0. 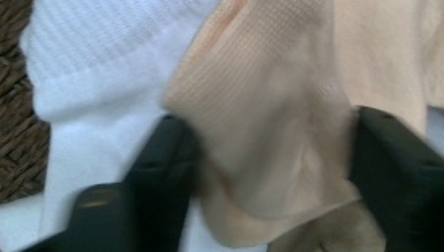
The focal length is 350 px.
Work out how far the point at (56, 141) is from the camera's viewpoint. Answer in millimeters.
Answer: Approximately 125 millimetres.
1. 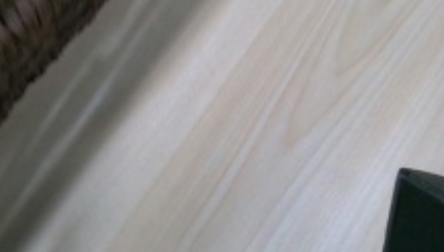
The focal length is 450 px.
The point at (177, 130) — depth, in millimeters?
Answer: Approximately 178 millimetres.
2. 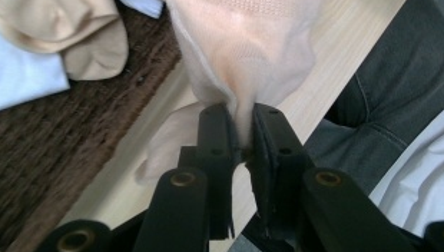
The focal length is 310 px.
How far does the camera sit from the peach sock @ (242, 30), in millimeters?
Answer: Approximately 106 millimetres.
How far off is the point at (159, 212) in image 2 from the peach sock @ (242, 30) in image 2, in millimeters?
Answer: Approximately 70 millimetres.
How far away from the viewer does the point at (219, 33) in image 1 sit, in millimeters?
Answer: Approximately 192 millimetres.
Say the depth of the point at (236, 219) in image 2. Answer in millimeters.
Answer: Approximately 325 millimetres.
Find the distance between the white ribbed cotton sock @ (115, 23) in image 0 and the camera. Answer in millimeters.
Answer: Approximately 109 millimetres.
